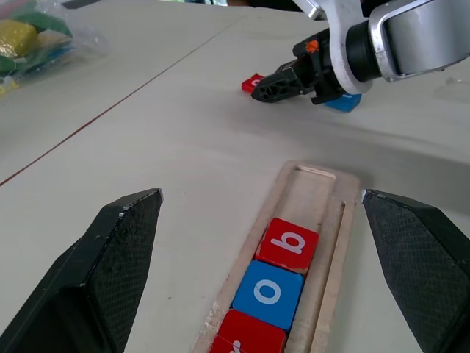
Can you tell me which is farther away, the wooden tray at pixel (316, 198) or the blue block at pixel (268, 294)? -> wooden tray
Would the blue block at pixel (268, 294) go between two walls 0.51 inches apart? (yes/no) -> no
